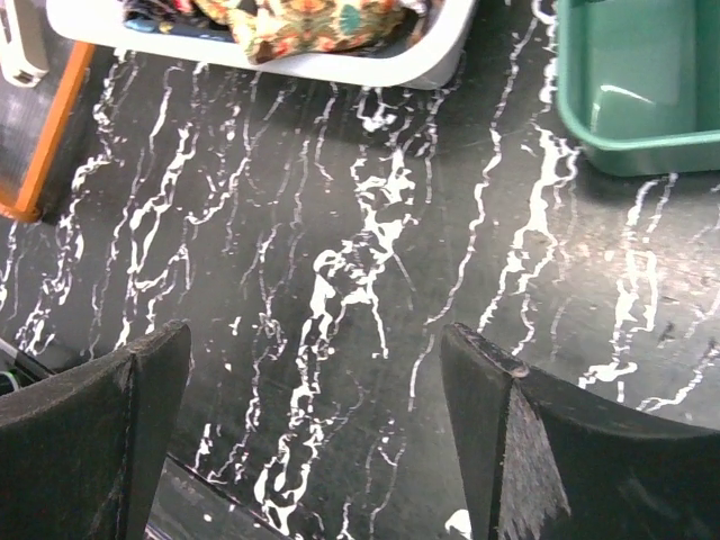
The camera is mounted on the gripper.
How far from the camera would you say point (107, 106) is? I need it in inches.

19.5 in

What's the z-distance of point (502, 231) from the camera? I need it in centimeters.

31.5 cm

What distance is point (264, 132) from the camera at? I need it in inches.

15.9 in

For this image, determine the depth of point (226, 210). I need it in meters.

0.413 m

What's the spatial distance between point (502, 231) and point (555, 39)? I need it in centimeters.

12.4 cm

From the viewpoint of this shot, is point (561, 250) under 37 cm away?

Yep

